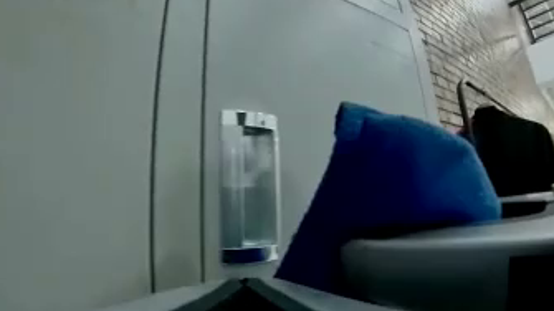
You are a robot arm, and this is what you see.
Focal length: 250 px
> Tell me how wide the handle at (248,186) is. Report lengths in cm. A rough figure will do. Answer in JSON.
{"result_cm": 4}
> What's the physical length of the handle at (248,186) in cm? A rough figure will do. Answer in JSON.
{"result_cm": 11}
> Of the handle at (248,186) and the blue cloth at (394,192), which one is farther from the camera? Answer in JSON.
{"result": "handle"}
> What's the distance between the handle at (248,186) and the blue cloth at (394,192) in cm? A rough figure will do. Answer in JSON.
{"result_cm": 10}
